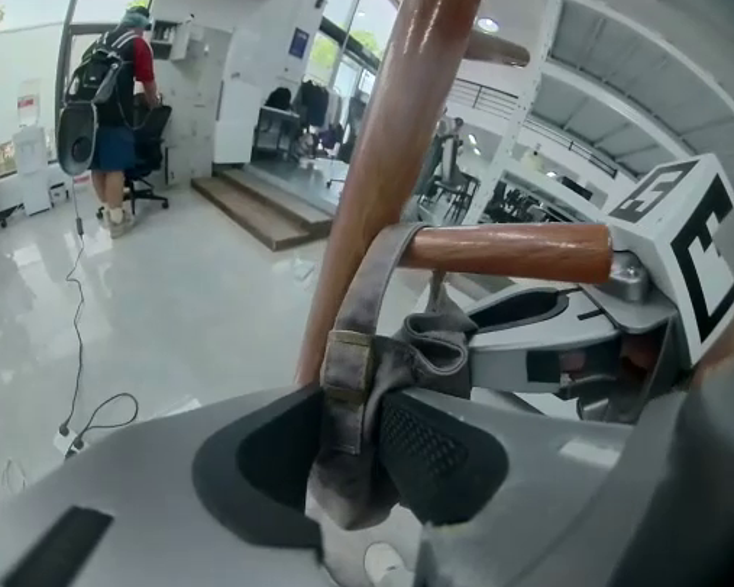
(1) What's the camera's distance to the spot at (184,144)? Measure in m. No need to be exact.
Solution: 1.66 metres
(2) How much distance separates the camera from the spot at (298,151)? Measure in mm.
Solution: 3225 millimetres
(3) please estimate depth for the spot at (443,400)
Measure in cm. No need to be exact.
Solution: 8 centimetres
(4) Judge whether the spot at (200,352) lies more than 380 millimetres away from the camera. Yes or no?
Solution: yes
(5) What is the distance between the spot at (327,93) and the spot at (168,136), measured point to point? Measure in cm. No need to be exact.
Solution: 269 centimetres
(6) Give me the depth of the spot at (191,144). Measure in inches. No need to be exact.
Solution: 68 inches
